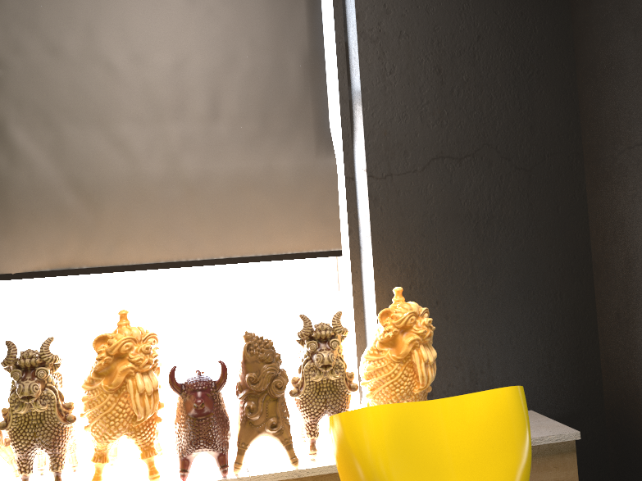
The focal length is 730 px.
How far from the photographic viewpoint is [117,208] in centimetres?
327

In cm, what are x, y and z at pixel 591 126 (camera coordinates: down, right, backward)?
(-55, 130, -346)

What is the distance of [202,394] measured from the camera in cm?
267

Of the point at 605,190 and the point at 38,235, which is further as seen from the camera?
the point at 605,190

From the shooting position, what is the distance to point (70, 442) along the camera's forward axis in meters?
2.89

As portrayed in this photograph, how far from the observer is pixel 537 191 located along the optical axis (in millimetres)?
3492

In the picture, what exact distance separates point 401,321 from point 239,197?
1.04 m

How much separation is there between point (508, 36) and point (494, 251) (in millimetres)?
1041

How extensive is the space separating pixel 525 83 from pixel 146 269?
2006 millimetres

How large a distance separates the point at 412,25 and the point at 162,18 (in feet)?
3.84

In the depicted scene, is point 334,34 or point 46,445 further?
point 334,34

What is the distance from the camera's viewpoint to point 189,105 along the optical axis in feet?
11.0

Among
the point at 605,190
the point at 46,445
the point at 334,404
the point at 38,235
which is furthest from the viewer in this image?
the point at 605,190

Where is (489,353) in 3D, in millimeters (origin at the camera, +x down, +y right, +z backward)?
(526, 789, -3430)

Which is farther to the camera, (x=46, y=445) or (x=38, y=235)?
(x=38, y=235)

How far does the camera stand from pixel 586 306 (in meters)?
3.54

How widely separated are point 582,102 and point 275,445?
7.10 feet

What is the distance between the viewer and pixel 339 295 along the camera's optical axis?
3777 millimetres

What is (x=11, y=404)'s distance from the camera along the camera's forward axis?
260 centimetres

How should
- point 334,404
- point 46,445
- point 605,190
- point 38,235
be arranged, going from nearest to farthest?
1. point 46,445
2. point 334,404
3. point 38,235
4. point 605,190

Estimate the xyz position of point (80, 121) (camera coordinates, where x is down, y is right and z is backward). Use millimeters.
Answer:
(-538, -1087, -3244)

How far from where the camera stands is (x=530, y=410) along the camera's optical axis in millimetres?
3473

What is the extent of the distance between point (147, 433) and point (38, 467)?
0.57 m
